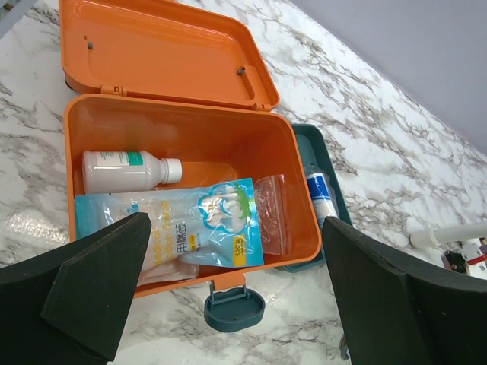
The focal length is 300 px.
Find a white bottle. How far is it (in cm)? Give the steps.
Location: (125, 171)
Edge pixels: (83, 172), (182, 171)
Span in the image = sqrt((182 - 83)^2 + (172 - 171)^2) = 99 px
Real span ≈ 10.0 cm
Distance from the camera = focal length * real span / span in the image = 300 * 10.0 / 99 = 30.3 cm
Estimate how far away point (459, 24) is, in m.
0.612
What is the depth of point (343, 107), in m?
0.608
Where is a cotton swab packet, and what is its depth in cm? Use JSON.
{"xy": [194, 228], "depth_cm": 30.2}
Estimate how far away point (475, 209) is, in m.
0.754
